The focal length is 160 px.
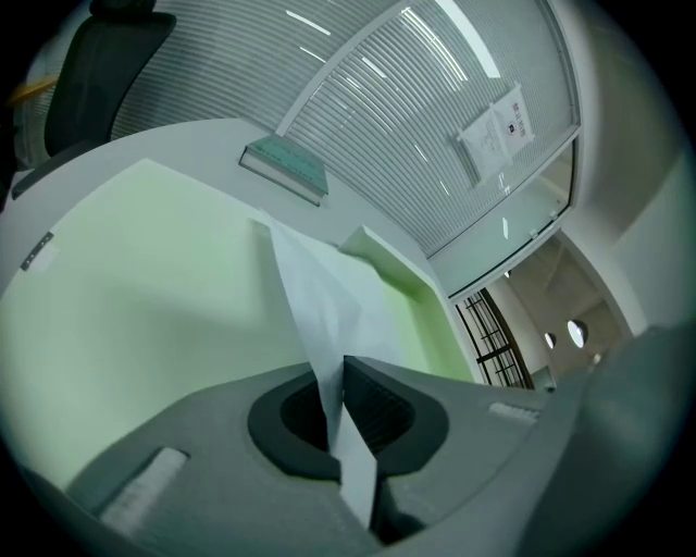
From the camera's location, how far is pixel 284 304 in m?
0.140

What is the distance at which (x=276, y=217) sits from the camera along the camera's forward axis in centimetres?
20.8

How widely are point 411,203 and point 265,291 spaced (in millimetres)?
830

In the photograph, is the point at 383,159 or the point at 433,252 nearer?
the point at 383,159

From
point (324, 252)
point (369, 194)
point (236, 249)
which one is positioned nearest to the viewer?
point (236, 249)

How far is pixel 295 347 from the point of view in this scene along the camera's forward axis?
0.123m

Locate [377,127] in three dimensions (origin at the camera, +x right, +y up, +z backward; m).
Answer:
(0.120, 0.559, -0.485)

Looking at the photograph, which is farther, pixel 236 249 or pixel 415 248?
pixel 415 248

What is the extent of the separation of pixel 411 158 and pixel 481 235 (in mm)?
821

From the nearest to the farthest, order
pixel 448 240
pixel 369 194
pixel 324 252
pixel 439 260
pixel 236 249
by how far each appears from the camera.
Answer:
pixel 236 249, pixel 324 252, pixel 369 194, pixel 448 240, pixel 439 260

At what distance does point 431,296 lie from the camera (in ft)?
0.942

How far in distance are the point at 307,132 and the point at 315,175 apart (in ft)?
1.153

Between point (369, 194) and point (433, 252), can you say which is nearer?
point (369, 194)

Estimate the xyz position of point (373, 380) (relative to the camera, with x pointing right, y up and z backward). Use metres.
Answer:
(0.014, -0.053, -0.075)

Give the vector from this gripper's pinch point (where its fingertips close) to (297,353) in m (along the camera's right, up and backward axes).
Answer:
(-0.046, -0.007, -0.011)

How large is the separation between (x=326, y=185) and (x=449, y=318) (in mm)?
354

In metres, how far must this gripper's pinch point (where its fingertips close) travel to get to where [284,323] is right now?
0.064

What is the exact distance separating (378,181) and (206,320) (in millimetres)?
763

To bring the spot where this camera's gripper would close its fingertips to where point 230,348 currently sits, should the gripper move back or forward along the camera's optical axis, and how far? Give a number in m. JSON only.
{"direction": "back", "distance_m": 0.020}

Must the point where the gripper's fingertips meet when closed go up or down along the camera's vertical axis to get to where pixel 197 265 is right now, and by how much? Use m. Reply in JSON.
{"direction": "up", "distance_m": 0.062}

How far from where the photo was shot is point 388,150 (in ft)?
1.824

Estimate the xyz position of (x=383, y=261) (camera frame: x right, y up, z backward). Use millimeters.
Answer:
(60, 24, -259)

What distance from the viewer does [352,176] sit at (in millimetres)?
628

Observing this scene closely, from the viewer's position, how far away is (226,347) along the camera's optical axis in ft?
0.293

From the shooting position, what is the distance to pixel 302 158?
340 millimetres

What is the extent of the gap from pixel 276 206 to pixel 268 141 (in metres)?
0.197

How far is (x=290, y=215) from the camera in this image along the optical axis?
0.763 feet
